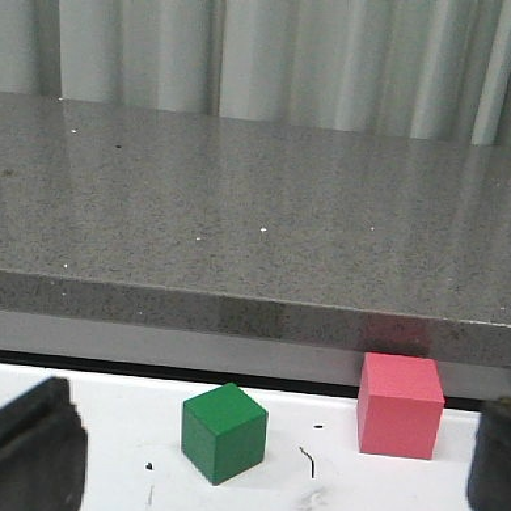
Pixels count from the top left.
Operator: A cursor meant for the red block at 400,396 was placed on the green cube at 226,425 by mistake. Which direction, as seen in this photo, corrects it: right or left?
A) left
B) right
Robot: B
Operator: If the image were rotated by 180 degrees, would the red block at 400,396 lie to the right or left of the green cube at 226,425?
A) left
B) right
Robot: A
